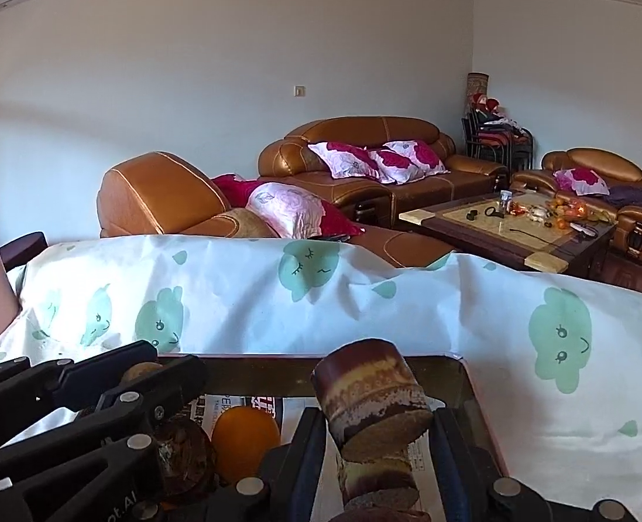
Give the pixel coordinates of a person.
I can't tell, because I don't see any person.

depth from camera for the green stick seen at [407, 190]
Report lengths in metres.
No green stick in view, so I can't say.

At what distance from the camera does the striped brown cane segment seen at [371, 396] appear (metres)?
0.10 meters

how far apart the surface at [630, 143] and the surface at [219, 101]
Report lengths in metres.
3.89 meters

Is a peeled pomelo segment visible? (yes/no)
no

